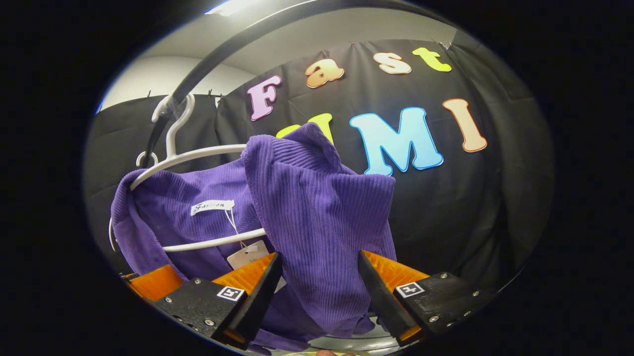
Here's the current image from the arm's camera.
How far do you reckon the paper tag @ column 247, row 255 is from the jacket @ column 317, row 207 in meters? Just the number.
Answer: 0.096
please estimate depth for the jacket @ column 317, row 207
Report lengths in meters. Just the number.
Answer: 0.128
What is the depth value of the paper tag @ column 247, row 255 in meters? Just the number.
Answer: 0.137
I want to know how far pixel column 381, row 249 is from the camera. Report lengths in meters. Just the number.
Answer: 0.148
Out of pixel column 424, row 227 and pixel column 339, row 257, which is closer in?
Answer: pixel column 339, row 257
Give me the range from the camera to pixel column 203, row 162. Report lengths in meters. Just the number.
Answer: 1.026
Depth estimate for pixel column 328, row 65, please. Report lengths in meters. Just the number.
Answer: 0.677
